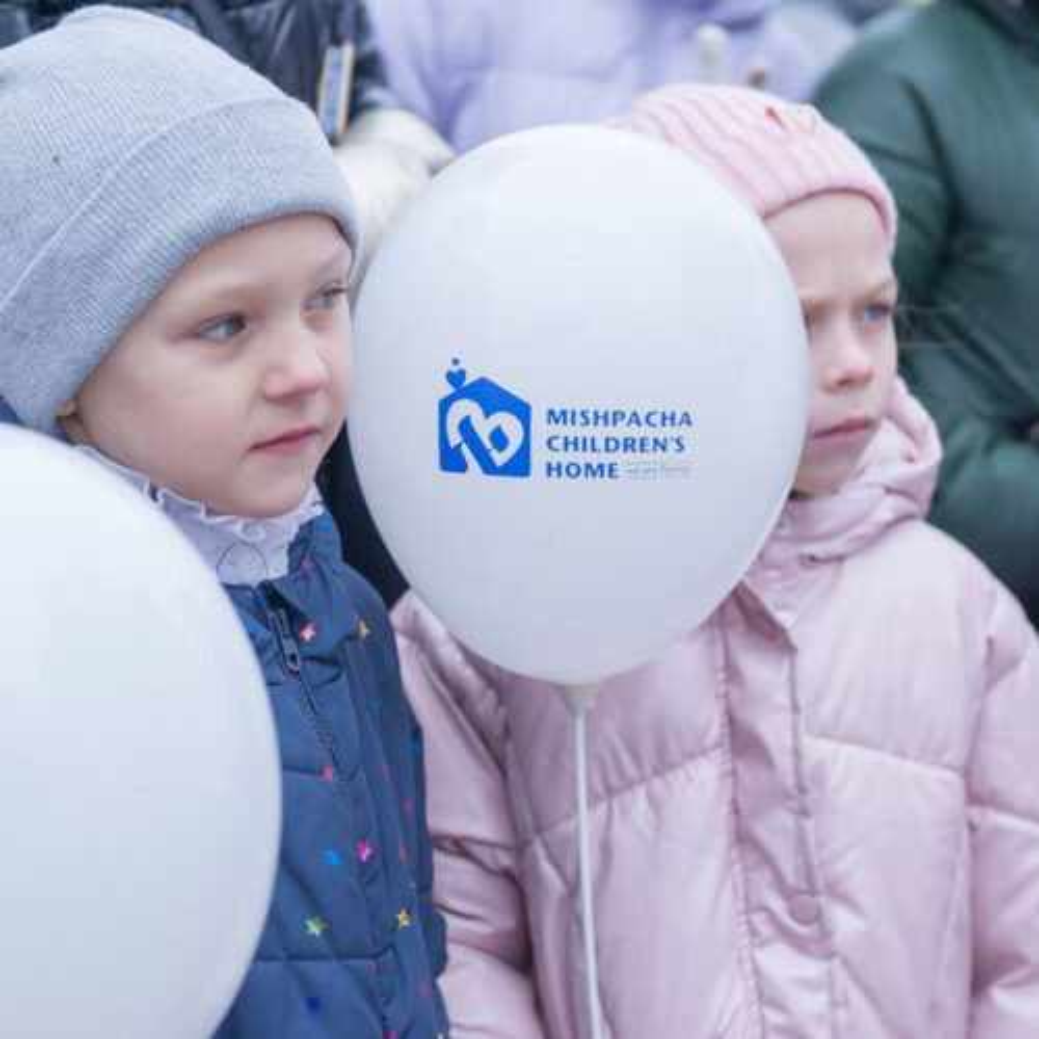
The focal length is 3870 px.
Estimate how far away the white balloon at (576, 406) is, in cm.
202.6
